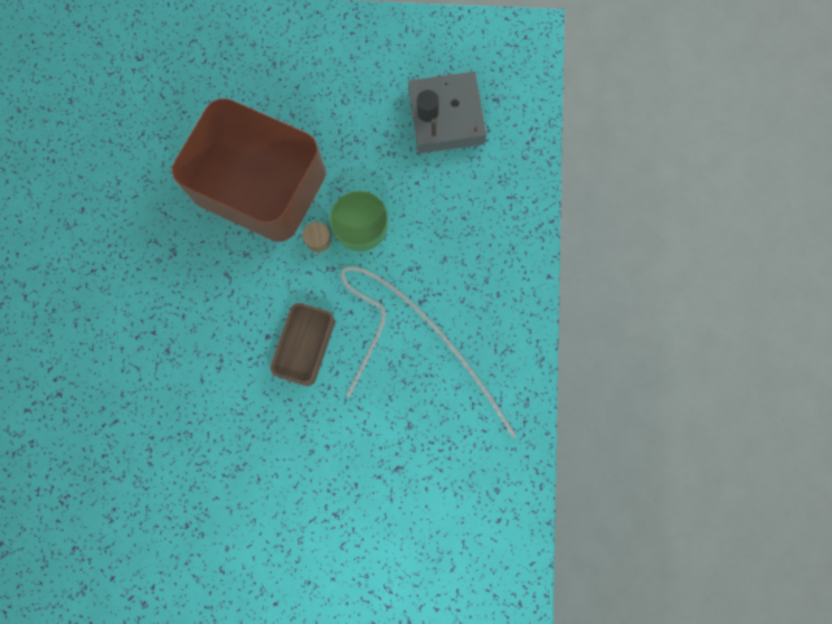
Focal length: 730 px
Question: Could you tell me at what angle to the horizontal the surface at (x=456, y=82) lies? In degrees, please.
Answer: 0

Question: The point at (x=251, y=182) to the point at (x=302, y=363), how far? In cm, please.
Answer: 27.1

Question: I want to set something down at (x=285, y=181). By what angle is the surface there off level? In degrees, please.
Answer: 0

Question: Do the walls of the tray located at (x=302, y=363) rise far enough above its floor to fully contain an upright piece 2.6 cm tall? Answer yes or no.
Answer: No.

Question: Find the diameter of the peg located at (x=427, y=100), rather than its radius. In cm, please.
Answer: 3.0

